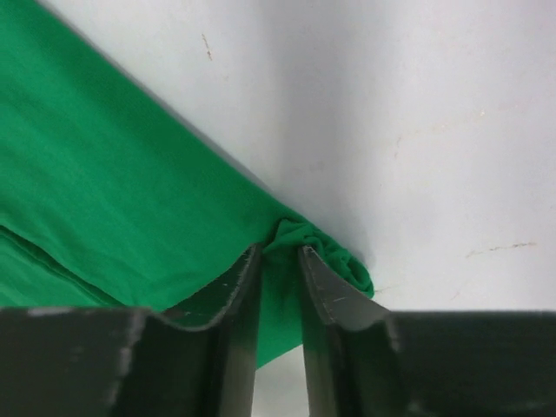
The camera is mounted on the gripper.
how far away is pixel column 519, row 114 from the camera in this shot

approximately 112 millimeters

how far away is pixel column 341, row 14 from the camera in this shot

approximately 113 millimeters

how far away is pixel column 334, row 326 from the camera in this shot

approximately 61 millimeters

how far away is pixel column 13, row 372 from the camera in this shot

approximately 31 millimeters

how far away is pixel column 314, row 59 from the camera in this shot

approximately 121 millimeters

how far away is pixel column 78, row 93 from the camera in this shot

approximately 148 millimeters

